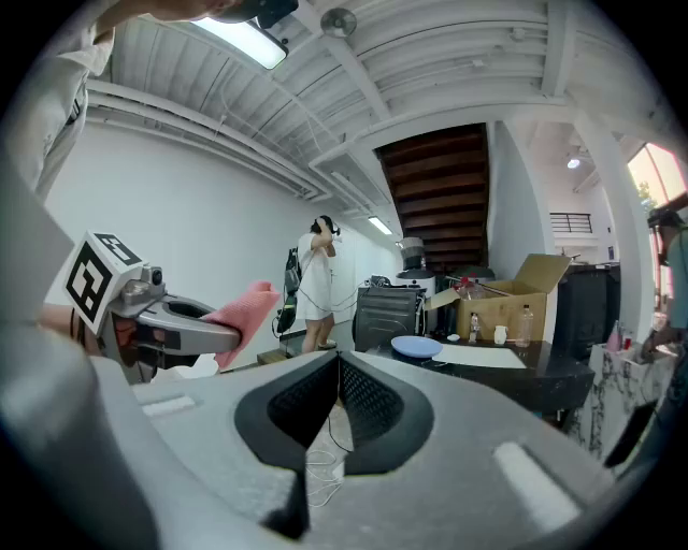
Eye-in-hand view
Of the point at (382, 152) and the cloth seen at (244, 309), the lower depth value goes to the cloth seen at (244, 309).
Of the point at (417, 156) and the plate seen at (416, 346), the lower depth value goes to the plate seen at (416, 346).
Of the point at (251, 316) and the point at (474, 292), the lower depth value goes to the point at (251, 316).
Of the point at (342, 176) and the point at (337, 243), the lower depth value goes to the point at (342, 176).
